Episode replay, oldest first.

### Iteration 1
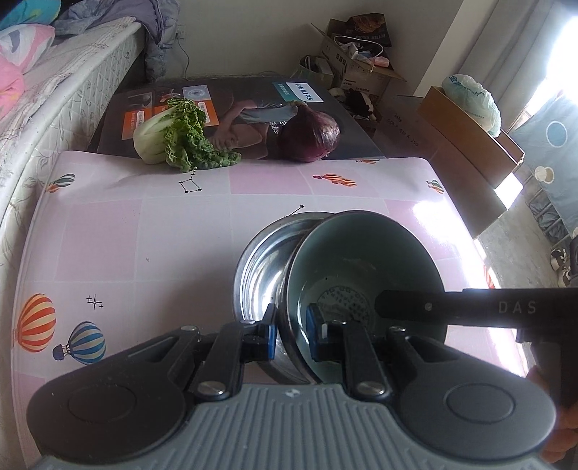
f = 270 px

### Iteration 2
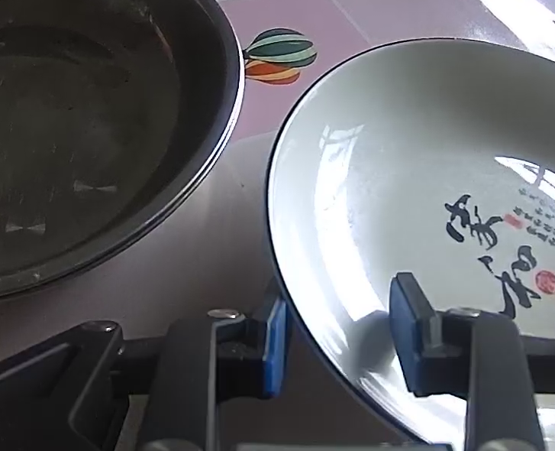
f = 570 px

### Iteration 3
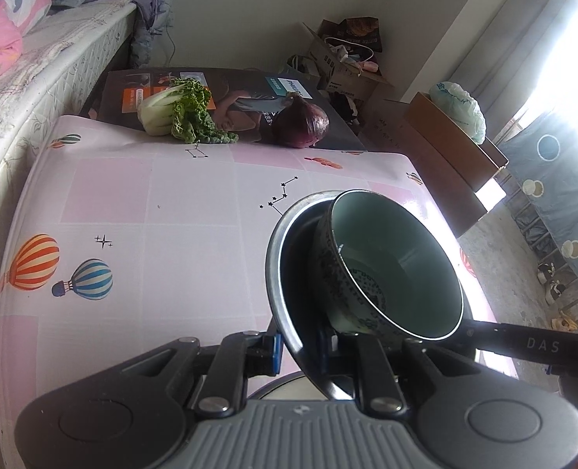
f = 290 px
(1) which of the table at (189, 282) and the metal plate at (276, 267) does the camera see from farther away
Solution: the table
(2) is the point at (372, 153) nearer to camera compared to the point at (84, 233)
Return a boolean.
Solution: false
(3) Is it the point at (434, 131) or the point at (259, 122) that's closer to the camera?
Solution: the point at (259, 122)
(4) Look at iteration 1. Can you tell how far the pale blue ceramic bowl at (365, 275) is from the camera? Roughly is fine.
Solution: approximately 7 inches
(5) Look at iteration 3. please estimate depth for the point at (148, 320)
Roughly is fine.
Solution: approximately 9 inches
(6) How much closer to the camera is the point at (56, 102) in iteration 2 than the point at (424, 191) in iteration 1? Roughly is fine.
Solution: 7 inches
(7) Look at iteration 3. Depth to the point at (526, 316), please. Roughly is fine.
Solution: approximately 48 inches
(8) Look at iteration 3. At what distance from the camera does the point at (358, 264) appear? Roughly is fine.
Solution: approximately 8 inches
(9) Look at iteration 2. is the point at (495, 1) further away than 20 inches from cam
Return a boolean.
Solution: false
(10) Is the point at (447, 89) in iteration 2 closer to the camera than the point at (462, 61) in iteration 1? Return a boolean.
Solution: true
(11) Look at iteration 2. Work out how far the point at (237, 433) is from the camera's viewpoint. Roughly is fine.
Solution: approximately 6 inches
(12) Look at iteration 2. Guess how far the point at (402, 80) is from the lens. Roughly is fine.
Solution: approximately 8 inches
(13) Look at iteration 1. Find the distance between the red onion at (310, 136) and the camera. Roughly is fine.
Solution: approximately 15 inches
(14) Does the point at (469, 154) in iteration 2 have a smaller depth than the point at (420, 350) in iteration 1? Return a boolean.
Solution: false
